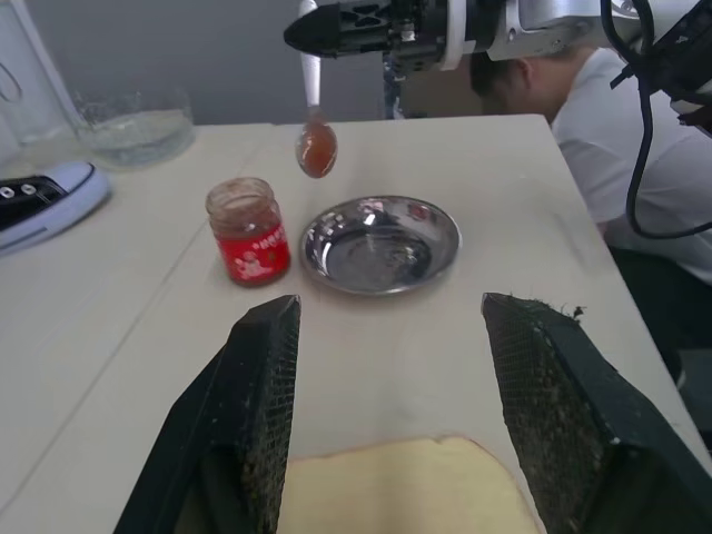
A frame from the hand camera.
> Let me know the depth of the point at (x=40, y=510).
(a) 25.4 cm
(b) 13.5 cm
(a)
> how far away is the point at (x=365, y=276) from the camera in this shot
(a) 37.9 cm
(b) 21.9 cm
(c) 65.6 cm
(a)
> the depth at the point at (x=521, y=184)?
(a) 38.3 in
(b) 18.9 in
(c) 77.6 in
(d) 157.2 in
(b)
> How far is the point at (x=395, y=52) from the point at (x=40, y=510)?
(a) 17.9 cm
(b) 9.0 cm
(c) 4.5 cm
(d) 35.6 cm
(d)
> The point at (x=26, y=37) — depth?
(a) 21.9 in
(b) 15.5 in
(a)
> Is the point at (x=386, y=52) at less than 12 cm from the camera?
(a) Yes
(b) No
(b)
